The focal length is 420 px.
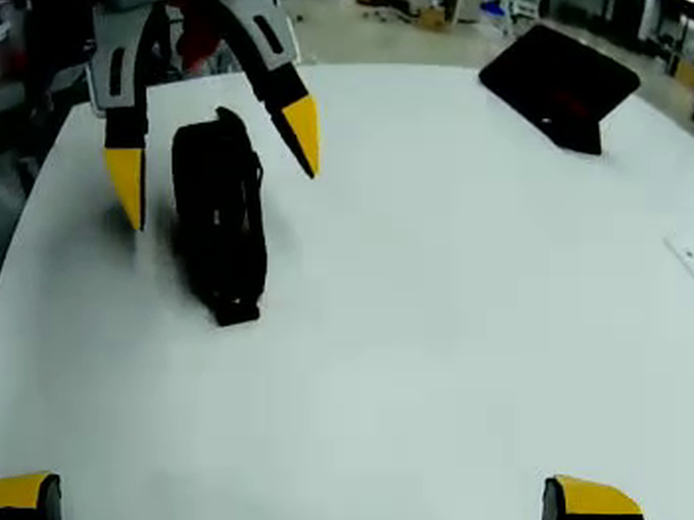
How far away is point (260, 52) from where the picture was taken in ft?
0.689

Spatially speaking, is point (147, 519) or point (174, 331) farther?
point (174, 331)

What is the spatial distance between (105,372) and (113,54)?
0.573 feet

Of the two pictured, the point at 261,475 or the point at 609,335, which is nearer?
the point at 261,475

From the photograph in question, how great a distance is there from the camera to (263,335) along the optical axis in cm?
21.9

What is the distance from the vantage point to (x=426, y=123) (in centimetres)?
43.6

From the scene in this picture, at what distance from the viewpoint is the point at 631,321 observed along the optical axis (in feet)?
0.845

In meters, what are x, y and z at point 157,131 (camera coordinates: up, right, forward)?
(0.133, -0.190, 0.382)

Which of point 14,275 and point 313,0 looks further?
point 313,0

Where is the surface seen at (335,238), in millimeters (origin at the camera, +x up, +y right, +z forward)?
(15, -8, 282)

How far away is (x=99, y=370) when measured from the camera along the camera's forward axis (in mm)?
188

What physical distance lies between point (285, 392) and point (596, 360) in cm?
19.3

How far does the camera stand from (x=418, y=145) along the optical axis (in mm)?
394

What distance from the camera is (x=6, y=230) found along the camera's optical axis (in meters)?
0.275

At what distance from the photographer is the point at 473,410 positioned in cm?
19.9

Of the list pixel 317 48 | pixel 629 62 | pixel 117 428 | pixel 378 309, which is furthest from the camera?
pixel 629 62

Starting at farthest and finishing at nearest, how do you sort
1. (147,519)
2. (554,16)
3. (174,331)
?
(554,16)
(174,331)
(147,519)

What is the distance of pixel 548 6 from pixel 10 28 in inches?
222.04

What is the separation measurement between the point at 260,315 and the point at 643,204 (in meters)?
0.433

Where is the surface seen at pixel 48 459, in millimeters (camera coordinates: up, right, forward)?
(-97, -141, 146)

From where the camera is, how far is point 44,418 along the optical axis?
16.1cm

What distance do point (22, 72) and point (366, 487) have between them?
46.60 inches

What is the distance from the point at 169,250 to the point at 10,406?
0.144m
